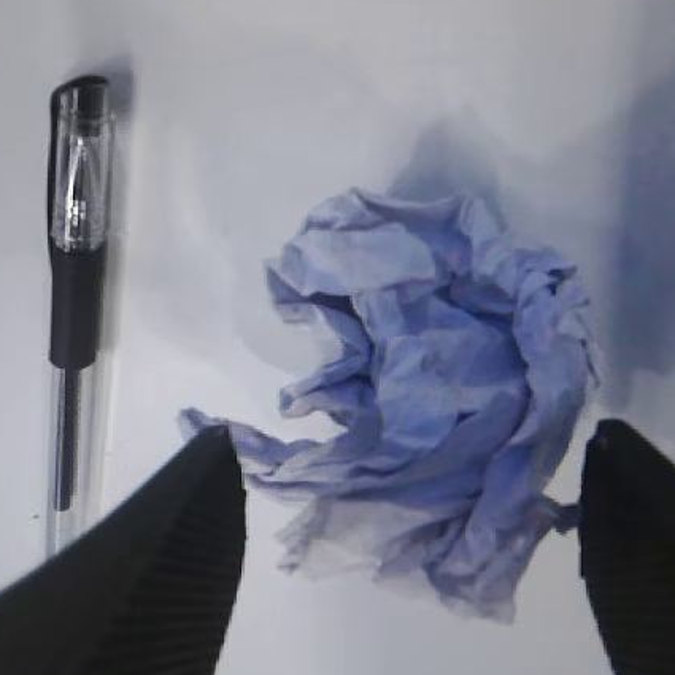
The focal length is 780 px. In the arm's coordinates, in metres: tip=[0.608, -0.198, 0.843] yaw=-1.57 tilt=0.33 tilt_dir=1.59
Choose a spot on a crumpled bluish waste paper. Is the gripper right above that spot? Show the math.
Crumpled bluish waste paper: at (434, 399)
Where the gripper would land: (405, 444)
Error right in the image ≈ 0.005 m
Error up in the image ≈ 0.009 m
Image right, in the arm's axes = (cos(yaw), sin(yaw)) = (cos(-1.57), sin(-1.57)) = (0.001, -1.000)
Image up, in the arm's axes = (-sin(yaw), cos(yaw)) = (1.000, 0.001)
Move = error right × image right + error up × image up = 0.005 × (0.001, -1.000) + 0.009 × (1.000, 0.001) = (0.009, -0.005) m
Goal = tip + move = (0.608, -0.198) + (0.009, -0.005) = (0.617, -0.203) m
Length of the move = √(0.009² + (-0.005)²) = 0.010 m
Lined up (within 0.02 m)? 0.010 < 0.02, so yes
